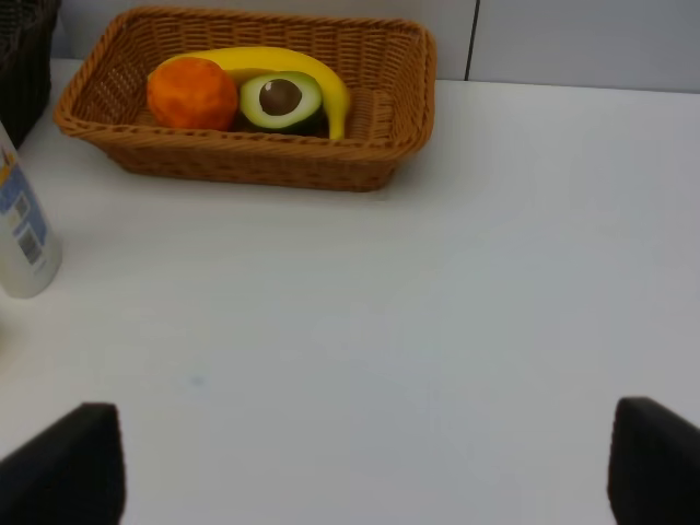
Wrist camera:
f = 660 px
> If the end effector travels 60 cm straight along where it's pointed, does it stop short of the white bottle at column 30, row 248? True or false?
false
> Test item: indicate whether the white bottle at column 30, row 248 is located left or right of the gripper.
left
